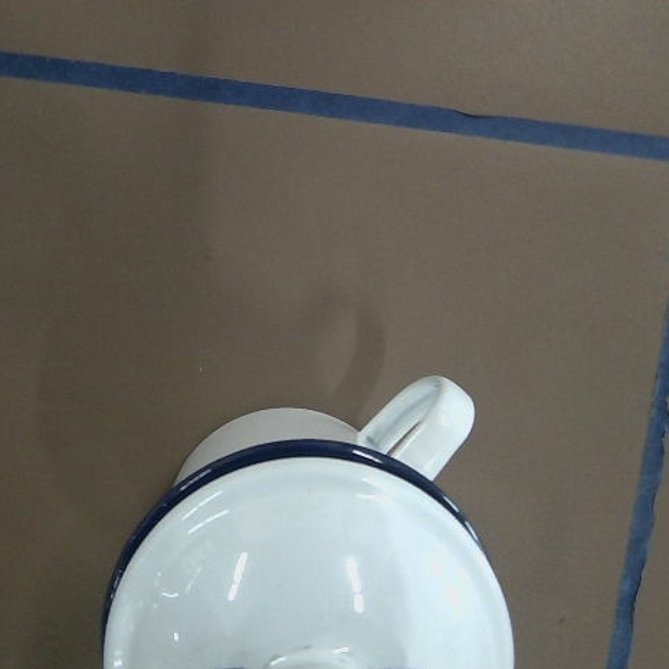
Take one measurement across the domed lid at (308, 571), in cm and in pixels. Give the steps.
Physical size ≈ 5.0 cm
Endpoints: (308, 442), (308, 649)
Apparent size = 649 - 442 = 207 px
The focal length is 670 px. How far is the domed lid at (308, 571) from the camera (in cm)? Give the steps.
Distance = focal length · physical size / apparent size = 670 · 5.0 / 207 = 16.2 cm
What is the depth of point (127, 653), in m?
0.170
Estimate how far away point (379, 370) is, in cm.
28.0
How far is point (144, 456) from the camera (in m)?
0.281
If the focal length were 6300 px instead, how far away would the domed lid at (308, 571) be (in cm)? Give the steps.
Distance = focal length · physical size / apparent size = 6300 · 5.0 / 207 = 152.2 cm
